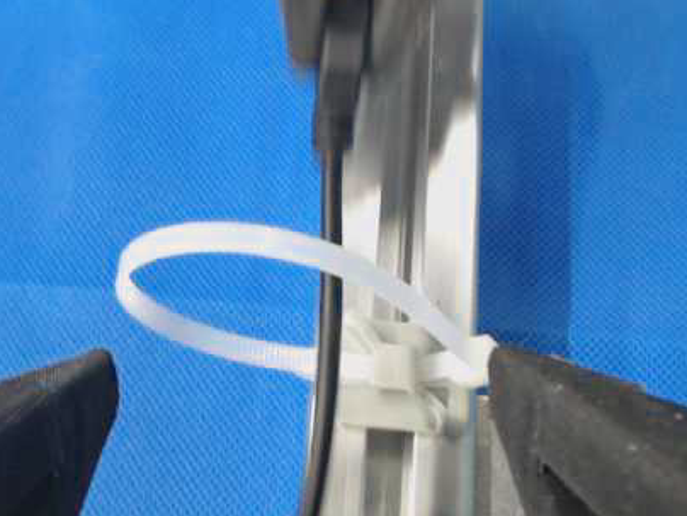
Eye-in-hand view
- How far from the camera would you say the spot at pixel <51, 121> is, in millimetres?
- 260 millimetres.
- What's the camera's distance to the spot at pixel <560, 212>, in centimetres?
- 24.5 centimetres.
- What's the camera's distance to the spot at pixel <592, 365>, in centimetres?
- 22.8 centimetres.
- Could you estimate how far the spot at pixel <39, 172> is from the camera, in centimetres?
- 25.3 centimetres.
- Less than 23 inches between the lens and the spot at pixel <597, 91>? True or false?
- True.
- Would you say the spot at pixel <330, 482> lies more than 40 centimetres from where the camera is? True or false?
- False.
